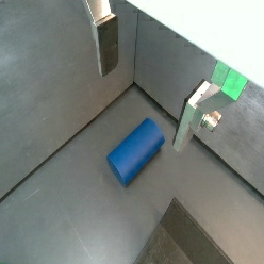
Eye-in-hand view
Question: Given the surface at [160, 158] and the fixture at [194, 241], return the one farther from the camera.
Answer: The surface at [160, 158].

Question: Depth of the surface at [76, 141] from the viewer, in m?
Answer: About 0.339 meters.

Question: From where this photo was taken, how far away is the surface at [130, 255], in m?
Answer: About 0.247 meters.

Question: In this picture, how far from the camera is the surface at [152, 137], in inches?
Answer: About 12.0 inches.

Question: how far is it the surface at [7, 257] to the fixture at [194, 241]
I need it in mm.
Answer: About 274 millimeters.

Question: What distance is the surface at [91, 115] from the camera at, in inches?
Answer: About 14.0 inches.

